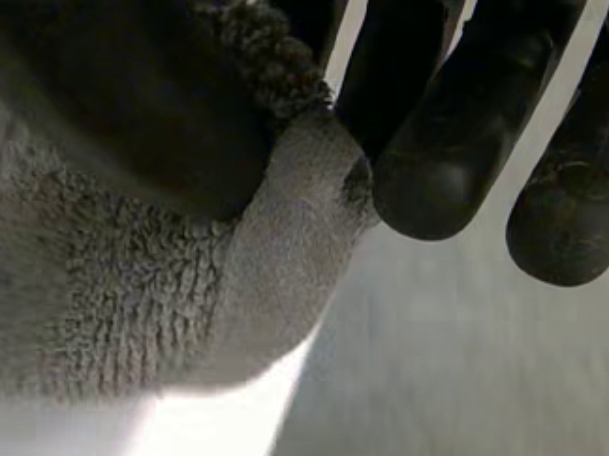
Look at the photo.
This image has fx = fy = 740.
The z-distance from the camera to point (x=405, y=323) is 723 millimetres.
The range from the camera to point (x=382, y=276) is 705 millimetres.
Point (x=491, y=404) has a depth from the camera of 745 millimetres.
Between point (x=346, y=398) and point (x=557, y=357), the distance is 222 millimetres.
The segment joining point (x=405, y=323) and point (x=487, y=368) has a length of 96 millimetres.
